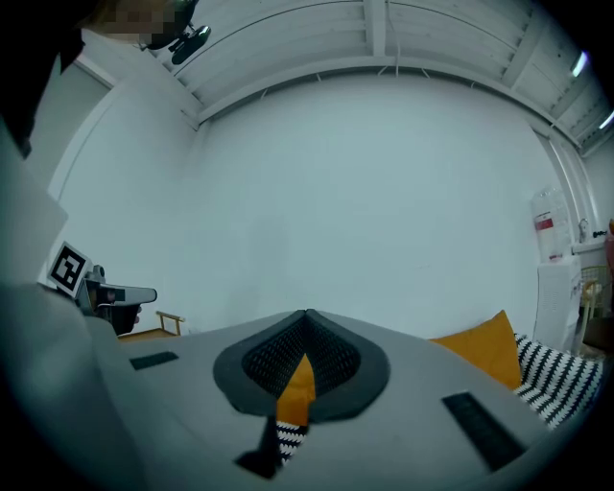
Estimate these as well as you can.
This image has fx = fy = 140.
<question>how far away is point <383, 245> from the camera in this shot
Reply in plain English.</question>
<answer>Estimated at 60.9 cm.</answer>
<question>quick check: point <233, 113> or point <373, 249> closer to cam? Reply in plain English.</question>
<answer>Point <373, 249> is nearer the lens.</answer>
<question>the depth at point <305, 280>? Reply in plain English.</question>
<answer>It's 67.0 cm away.</answer>
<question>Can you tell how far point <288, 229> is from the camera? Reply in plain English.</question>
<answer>Somewhere near 73.4 cm.</answer>
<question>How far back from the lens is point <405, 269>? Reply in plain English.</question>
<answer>It's about 56.7 cm away.</answer>
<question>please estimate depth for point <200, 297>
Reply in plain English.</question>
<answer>Depth: 81.8 cm.</answer>
